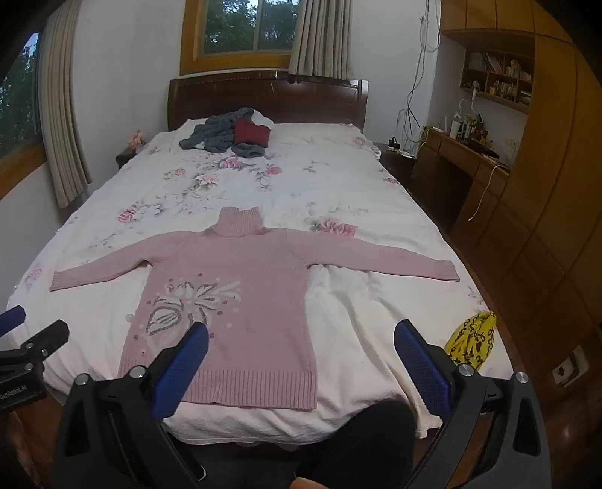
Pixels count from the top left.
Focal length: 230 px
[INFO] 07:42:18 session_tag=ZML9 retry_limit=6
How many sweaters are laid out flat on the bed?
One sweater is laid out flat on the bed.
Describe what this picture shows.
A pink turtleneck sweater is spread out on a bed with a floral cover, with dark gripper arms with blue pads in the foreground and wooden cabinets along the right side of the bedroom.
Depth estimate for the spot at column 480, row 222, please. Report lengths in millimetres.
1373 millimeters.
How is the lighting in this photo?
The room is lit softly and a little dimly, with no harsh glare.
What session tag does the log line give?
ZML9
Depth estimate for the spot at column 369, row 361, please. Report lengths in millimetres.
430 millimeters.
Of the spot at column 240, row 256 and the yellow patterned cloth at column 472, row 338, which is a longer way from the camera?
The spot at column 240, row 256.
